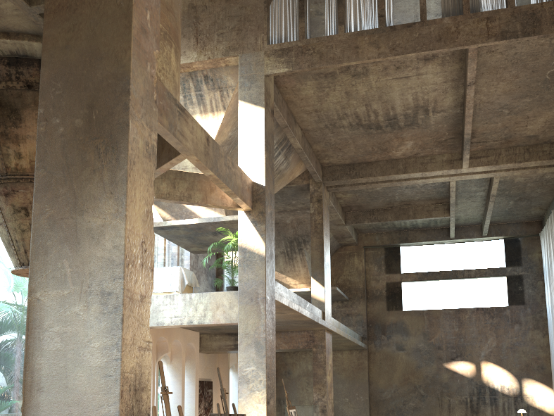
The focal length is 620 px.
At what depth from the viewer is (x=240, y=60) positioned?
47.7 ft

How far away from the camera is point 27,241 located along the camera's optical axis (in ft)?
30.3

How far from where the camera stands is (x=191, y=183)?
42.6ft

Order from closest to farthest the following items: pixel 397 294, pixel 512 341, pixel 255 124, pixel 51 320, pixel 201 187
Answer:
pixel 51 320 < pixel 201 187 < pixel 255 124 < pixel 512 341 < pixel 397 294

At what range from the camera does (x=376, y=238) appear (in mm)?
29351

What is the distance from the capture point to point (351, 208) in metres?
25.6

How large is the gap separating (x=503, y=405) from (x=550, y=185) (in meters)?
9.85

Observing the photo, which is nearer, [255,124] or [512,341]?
[255,124]

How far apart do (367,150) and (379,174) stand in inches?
44.9

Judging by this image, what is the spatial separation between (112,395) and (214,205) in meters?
7.55

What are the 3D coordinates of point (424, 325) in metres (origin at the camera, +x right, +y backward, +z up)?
(6.77, -27.89, -5.38)

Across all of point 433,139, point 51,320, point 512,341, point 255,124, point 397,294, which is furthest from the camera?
point 397,294

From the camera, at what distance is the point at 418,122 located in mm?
17933

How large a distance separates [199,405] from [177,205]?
7523 mm

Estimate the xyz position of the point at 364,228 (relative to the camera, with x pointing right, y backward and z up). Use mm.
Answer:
(4065, -28650, -950)

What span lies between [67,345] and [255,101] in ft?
29.7

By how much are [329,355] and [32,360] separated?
14808 mm

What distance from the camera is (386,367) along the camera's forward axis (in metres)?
27.8

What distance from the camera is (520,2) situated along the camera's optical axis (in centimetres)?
1995

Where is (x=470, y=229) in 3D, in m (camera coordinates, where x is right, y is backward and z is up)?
(8.86, -28.28, -1.00)

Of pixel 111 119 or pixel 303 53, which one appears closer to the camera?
pixel 111 119

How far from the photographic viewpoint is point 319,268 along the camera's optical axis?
2020 centimetres

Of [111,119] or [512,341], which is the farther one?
[512,341]
